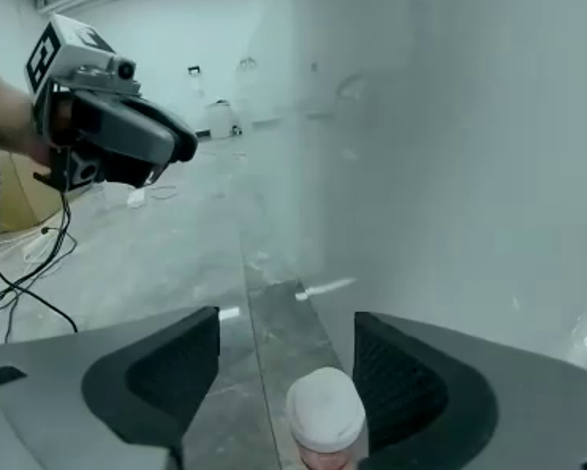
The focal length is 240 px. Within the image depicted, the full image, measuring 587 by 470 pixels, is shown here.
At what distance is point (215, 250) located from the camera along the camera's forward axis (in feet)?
2.502

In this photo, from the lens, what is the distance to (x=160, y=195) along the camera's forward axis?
1.303 m

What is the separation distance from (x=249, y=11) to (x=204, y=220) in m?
3.859

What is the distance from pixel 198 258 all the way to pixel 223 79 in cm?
361.2

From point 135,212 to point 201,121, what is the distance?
9.817 ft

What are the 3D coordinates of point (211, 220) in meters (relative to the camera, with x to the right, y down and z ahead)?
(-0.341, -0.055, 0.961)

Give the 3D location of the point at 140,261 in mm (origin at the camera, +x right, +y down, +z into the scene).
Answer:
(-516, 104, 730)

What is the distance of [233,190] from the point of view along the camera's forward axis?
1.242m

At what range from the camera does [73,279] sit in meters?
0.638

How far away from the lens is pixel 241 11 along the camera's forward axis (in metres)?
2.722

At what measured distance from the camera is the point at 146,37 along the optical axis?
8.461ft

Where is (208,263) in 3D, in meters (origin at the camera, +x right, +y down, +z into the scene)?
(-0.261, 0.091, 0.715)

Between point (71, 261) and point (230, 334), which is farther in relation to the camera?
point (71, 261)

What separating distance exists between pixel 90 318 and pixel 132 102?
60.7cm

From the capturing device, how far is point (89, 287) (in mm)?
610

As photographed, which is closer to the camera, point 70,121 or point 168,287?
point 70,121

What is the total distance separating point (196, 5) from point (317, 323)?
4.479 m

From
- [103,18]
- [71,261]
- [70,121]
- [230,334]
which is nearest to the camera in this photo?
[70,121]

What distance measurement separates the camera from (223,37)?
2874 mm

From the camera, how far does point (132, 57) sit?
267.7cm

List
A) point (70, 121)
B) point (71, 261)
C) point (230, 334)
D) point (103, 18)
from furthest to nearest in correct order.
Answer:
point (103, 18), point (71, 261), point (230, 334), point (70, 121)

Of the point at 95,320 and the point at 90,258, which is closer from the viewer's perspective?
the point at 95,320

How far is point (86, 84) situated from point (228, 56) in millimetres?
4025
